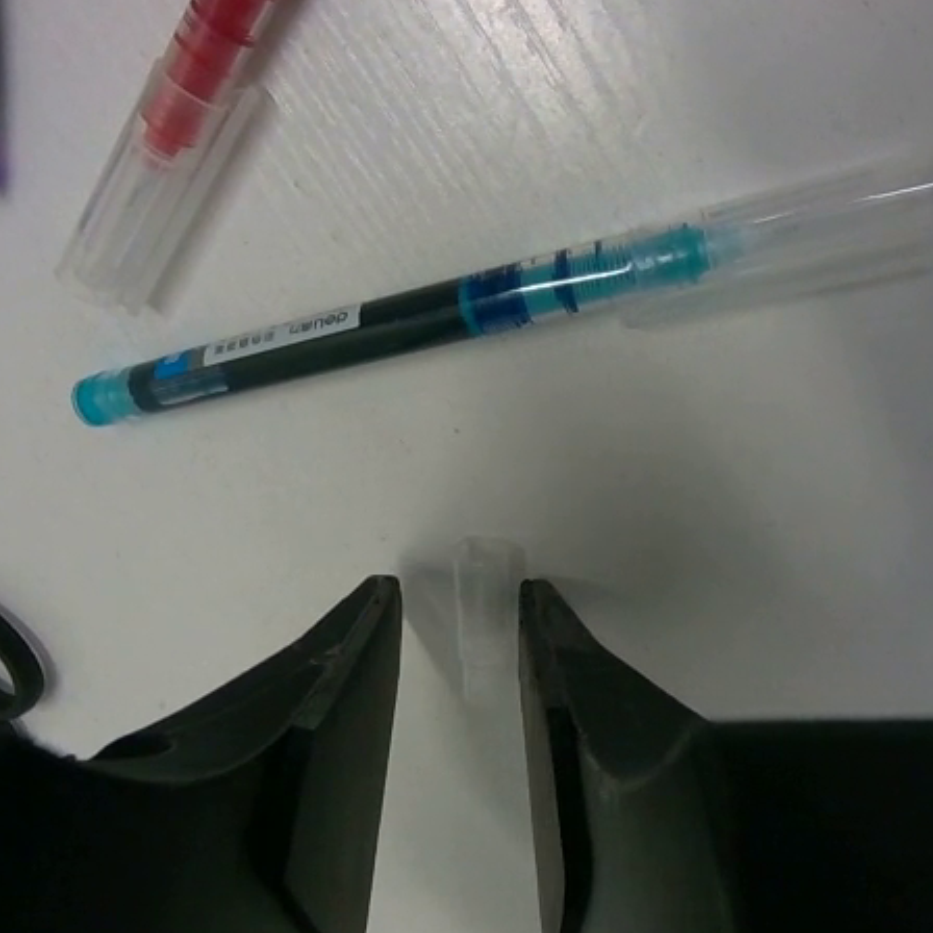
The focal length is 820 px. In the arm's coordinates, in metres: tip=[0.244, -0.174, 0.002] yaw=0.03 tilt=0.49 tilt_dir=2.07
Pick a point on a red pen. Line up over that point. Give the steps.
Red pen: at (184, 125)
Spot straight below the gripper: (461, 587)
Offset right in the image ≈ -0.040 m
Offset up in the image ≈ 0.079 m
Image right, in the arm's axes = (cos(yaw), sin(yaw)) = (cos(0.03), sin(0.03)) = (1.000, 0.030)
Image up, in the arm's axes = (-sin(yaw), cos(yaw)) = (-0.030, 1.000)
Move = offset right × image right + offset up × image up = -0.040 × (1.000, 0.030) + 0.079 × (-0.030, 1.000) = (-0.042, 0.078) m
New position = tip + move = (0.244, -0.174) + (-0.042, 0.078) = (0.202, -0.096) m
Length of the move = √((-0.042)² + 0.078²) = 0.089 m
Lined up already (within 0.02 m)? 0.089 ≥ 0.02, so no
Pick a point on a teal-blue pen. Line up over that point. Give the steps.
Teal-blue pen: at (861, 225)
Spot straight below the gripper: (461, 587)
Offset right in the image ≈ 0.058 m
Offset up in the image ≈ 0.066 m
Image right, in the arm's axes = (cos(yaw), sin(yaw)) = (cos(0.03), sin(0.03)) = (1.000, 0.030)
Image up, in the arm's axes = (-sin(yaw), cos(yaw)) = (-0.030, 1.000)
Move = offset right × image right + offset up × image up = 0.058 × (1.000, 0.030) + 0.066 × (-0.030, 1.000) = (0.056, 0.068) m
New position = tip + move = (0.244, -0.174) + (0.056, 0.068) = (0.300, -0.106) m
Length of the move = √(0.056² + 0.068²) = 0.088 m
Lined up already (within 0.02 m)? 0.088 ≥ 0.02, so no
